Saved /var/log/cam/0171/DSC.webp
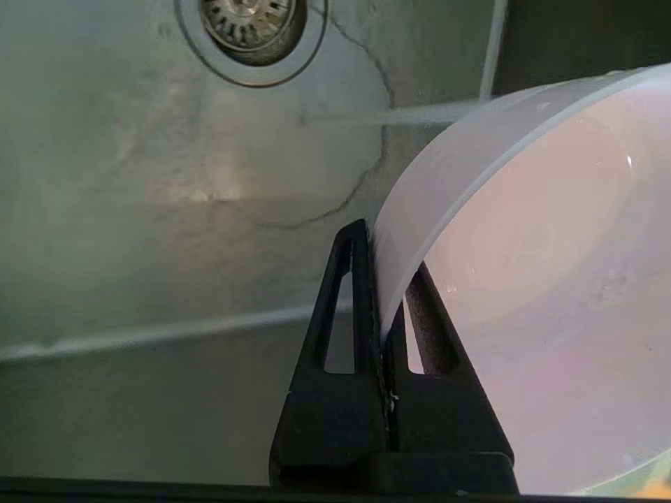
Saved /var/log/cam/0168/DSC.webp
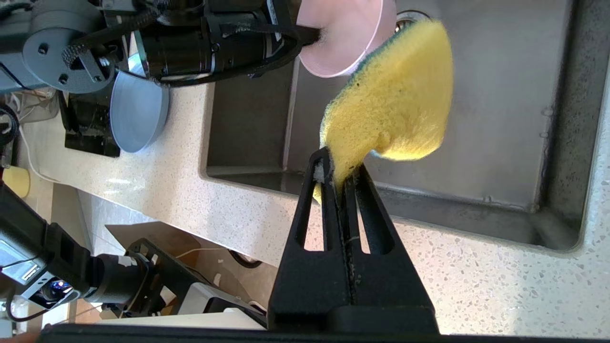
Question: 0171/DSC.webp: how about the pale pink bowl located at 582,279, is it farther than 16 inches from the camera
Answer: No.

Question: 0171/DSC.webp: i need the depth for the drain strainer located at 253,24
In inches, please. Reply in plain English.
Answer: Somewhere near 13.8 inches.

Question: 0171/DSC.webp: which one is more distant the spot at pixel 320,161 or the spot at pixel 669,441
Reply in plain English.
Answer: The spot at pixel 320,161 is the farther one.

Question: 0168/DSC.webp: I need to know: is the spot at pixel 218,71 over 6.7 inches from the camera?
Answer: Yes.

